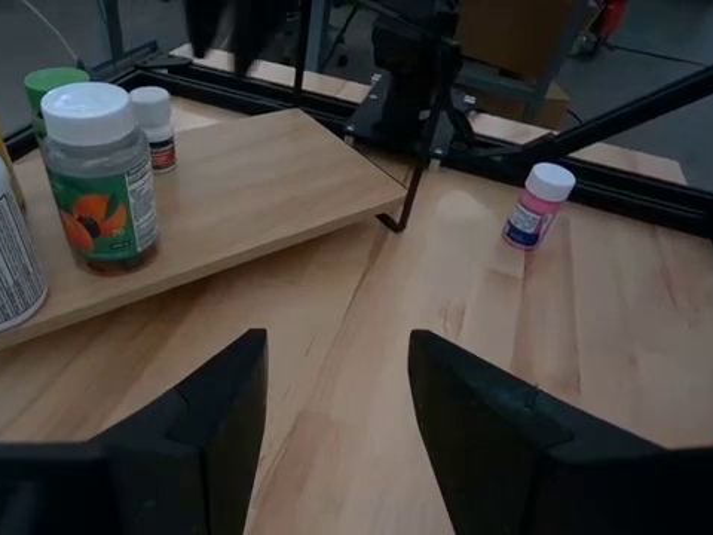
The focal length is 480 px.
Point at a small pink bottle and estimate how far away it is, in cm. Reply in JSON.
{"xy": [551, 180], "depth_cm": 43.1}
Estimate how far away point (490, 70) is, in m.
2.156
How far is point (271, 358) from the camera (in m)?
0.351
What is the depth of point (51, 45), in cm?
267.2
